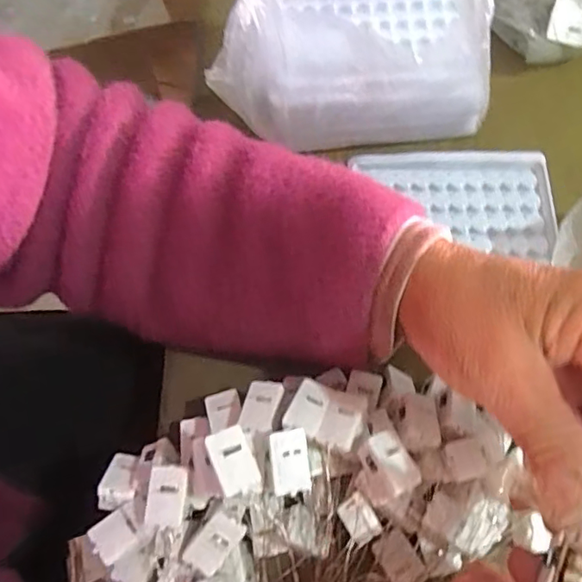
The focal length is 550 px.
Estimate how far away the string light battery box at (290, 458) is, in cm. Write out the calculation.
Opposite edges: (285, 429), (294, 496)
Actual size ≈ 3.0 cm
Size in the image = √((294 - 285)² + (496 - 429)²) = 68 px
Depth = focal length × actual size / size in the image = 550 × 3.0 / 68 = 24.3 cm
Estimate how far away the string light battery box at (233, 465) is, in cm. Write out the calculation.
Opposite edges: (222, 430), (245, 495)
Actual size ≈ 3.0 cm
Size in the image = √((245 - 222)² + (495 - 430)²) = 69 px
Depth = focal length × actual size / size in the image = 550 × 3.0 / 69 = 23.9 cm
